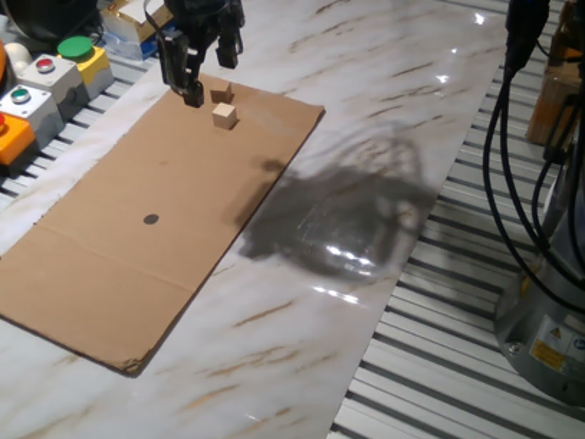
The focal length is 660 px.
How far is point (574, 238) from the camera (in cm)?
68.5
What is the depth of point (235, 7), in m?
0.82
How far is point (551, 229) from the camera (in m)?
0.71
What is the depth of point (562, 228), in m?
0.70
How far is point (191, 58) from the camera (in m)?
0.78
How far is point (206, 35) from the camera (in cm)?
76.8
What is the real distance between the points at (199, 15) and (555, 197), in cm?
44.3
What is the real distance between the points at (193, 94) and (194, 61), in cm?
4.5
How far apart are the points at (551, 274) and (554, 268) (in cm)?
0.8
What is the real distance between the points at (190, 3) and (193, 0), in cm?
0.5
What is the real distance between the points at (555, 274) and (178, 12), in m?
0.50
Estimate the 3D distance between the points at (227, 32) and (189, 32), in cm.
7.5
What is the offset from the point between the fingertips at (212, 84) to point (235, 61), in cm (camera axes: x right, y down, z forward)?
2.8, -3.3, 1.5
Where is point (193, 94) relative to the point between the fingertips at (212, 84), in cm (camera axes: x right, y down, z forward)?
-1.7, 2.2, -4.5
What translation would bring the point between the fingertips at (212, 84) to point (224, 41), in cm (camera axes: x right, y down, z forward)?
1.7, -5.5, -0.2
